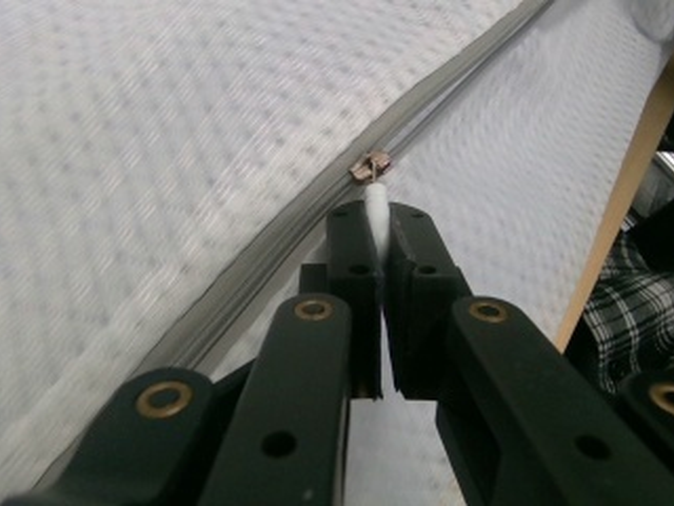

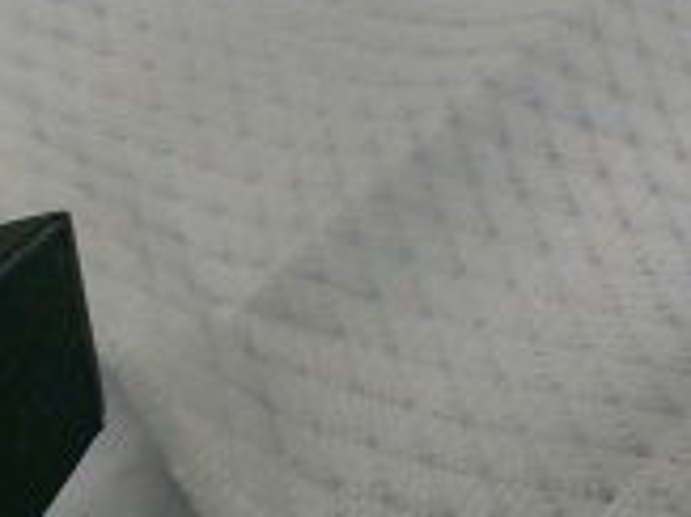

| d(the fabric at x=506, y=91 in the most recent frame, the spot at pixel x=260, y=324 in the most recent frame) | 4.9cm. |
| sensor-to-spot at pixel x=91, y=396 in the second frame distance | 9.4cm. |
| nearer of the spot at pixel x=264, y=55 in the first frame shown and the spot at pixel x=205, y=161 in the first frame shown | The spot at pixel x=205, y=161 in the first frame shown. |
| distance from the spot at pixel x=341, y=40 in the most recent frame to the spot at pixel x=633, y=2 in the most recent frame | 4.5cm. |
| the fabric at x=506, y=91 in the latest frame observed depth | 13.4cm. |
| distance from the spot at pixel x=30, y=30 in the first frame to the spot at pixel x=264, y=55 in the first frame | 6.7cm. |
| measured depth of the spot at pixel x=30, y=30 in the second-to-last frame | 12.6cm. |
